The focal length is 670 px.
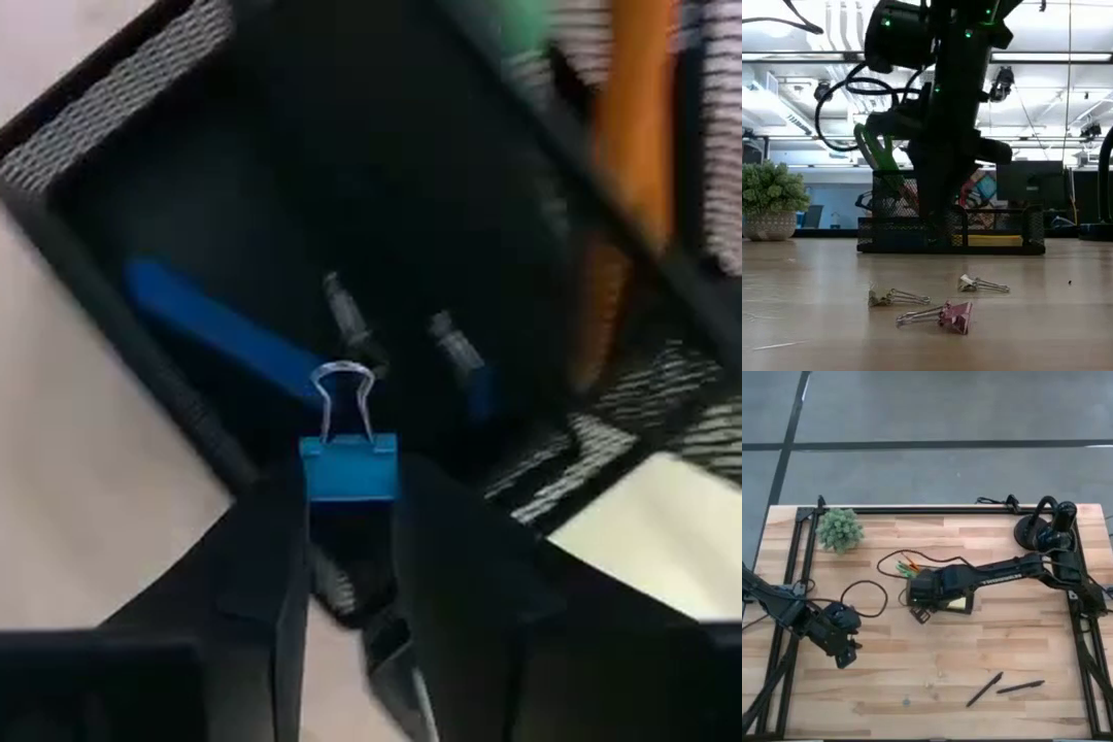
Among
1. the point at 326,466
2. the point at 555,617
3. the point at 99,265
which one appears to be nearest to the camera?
the point at 555,617

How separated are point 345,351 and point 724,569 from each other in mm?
98

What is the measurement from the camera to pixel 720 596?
158 millimetres

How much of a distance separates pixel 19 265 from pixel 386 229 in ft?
0.269

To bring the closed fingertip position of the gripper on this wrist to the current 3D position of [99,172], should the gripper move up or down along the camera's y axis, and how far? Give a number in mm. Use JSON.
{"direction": "up", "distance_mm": 62}

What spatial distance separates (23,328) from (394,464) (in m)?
0.093

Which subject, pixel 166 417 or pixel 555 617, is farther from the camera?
pixel 166 417

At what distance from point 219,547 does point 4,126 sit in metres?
0.116

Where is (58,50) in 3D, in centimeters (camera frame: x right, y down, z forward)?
(-6.9, -7.1, 14.1)

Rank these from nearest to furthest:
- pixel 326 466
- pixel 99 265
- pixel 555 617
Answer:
pixel 555 617
pixel 326 466
pixel 99 265

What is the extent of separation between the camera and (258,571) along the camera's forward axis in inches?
2.60

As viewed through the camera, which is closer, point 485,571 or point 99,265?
point 485,571

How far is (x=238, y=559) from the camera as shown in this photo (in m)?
0.068

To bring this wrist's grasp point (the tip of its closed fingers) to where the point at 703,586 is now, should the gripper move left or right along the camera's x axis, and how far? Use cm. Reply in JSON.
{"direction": "right", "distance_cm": 7.5}

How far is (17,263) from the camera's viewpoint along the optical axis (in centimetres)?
14.2

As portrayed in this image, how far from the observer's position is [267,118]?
0.468 feet

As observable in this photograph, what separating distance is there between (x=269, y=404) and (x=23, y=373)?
0.056 metres

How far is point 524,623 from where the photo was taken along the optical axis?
0.063 meters

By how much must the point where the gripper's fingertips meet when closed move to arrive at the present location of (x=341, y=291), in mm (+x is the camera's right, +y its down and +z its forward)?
(-5, -36, 37)

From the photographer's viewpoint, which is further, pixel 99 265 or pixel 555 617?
pixel 99 265

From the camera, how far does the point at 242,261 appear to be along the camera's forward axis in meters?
0.144

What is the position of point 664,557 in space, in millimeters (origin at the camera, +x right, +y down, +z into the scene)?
(65, 41, 156)

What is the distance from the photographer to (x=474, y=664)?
74mm

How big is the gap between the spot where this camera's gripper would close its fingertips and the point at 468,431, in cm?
4.5

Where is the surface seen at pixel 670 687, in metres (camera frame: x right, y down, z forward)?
(0.019, 0.020, 0.044)

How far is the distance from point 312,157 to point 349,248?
2.1 centimetres

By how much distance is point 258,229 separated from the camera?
144 mm
